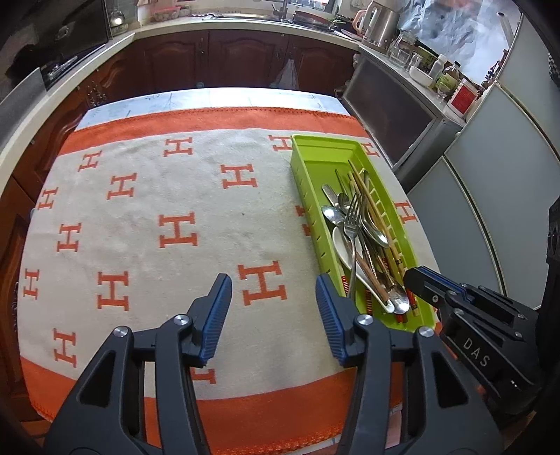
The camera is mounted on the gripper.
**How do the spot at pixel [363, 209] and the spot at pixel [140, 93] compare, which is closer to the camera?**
spot at pixel [363, 209]

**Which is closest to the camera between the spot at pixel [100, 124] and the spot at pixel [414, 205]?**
spot at pixel [100, 124]

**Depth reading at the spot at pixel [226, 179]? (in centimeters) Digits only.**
28.7

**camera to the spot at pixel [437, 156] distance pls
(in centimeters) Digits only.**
58.1

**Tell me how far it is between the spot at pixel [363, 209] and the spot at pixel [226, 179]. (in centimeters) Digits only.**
19.2

